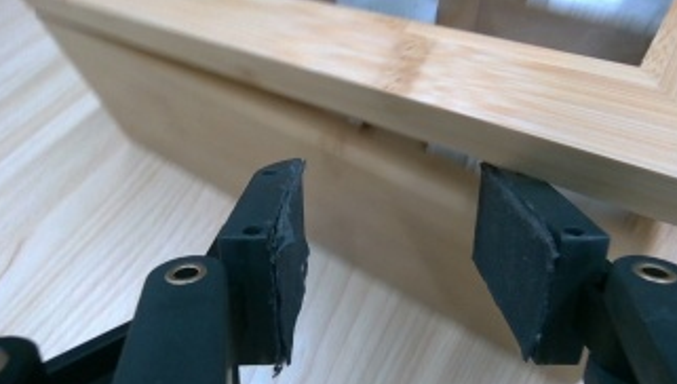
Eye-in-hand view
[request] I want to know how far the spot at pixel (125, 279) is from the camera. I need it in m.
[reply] That's 0.19 metres.
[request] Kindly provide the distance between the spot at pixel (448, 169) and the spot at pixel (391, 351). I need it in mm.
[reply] About 86 millimetres apart.
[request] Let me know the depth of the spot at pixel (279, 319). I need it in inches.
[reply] I'd say 3 inches.
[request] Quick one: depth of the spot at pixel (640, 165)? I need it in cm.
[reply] Approximately 7 centimetres.
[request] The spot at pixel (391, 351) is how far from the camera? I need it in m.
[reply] Depth: 0.16 metres.
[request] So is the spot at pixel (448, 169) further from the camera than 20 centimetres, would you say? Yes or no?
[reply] no
